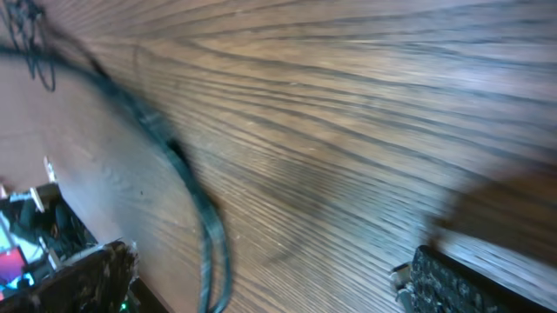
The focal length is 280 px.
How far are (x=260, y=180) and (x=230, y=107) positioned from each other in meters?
0.047

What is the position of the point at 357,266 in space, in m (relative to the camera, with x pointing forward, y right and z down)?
(0.141, 0.041, 0.056)

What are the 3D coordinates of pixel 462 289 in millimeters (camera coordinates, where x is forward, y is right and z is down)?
(72, 48, 34)

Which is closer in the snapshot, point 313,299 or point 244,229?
point 313,299

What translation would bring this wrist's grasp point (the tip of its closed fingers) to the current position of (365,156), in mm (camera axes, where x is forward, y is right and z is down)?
(23, 38, -34)

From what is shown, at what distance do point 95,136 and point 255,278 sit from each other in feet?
1.013

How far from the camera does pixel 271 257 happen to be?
0.188 m

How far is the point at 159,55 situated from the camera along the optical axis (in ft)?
0.664

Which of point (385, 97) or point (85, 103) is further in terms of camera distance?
point (85, 103)

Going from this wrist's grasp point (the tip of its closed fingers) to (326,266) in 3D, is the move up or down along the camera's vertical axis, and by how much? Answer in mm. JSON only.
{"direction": "down", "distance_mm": 27}

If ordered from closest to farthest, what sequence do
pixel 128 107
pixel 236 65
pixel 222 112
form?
pixel 236 65, pixel 222 112, pixel 128 107

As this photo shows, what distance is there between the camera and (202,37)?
16.5 centimetres

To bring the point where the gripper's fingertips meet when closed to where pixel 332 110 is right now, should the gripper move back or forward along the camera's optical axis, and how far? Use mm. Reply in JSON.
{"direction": "forward", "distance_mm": 27}

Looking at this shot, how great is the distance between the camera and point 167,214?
0.950ft

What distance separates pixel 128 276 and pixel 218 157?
0.109 meters

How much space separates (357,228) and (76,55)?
36.6cm

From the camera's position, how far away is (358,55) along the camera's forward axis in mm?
107

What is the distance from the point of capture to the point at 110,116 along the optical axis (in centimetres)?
31.2

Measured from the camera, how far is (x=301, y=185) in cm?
14.9

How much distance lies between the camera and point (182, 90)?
0.646 feet

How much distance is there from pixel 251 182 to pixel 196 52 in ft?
0.286

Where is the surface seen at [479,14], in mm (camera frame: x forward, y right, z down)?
(80, 58, -40)

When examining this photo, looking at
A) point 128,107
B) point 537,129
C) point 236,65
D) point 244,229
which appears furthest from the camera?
point 128,107

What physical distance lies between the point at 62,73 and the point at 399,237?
47.1 cm

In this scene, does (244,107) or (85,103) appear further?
(85,103)

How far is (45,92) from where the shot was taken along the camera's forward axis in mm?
509

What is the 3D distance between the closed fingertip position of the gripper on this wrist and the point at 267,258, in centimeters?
10.4
